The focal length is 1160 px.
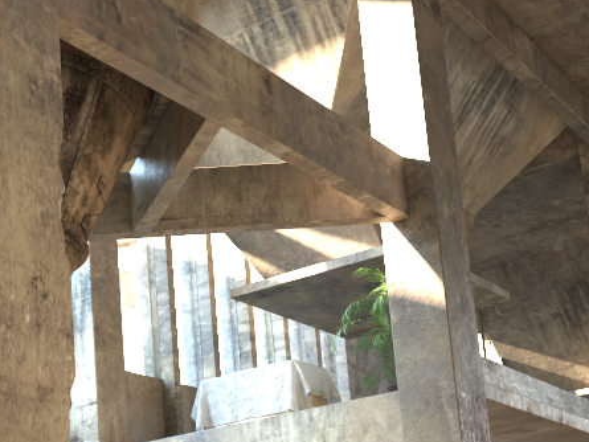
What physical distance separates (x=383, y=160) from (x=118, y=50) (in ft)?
13.6

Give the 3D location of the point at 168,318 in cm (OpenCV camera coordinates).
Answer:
(-166, 128, 1551)

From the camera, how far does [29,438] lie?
5.41 meters

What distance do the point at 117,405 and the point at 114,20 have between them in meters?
6.75

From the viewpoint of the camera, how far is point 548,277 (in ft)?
79.5

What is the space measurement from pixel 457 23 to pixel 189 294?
40.4 meters

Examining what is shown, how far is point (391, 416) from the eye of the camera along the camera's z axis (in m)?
12.2

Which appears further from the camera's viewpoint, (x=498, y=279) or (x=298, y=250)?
(x=498, y=279)

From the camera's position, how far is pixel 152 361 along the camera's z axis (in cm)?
5261

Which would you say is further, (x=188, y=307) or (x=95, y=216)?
(x=188, y=307)

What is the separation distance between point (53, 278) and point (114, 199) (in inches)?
242

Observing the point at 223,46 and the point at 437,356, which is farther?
the point at 437,356

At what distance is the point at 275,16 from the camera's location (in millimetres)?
14800

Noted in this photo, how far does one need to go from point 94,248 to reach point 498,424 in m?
5.37

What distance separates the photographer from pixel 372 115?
12.9m

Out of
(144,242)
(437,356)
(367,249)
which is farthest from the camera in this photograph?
(144,242)

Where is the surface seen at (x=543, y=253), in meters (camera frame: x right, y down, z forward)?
(4.86, 0.70, 23.96)

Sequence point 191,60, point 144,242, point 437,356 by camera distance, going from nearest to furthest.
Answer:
point 191,60, point 437,356, point 144,242

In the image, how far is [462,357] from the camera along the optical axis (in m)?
11.8

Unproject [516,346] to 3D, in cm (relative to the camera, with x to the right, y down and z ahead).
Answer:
(468, 268, 2532)

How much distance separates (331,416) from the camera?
1259 centimetres

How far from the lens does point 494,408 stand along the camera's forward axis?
12.7 meters

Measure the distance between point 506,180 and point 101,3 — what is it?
1137 centimetres
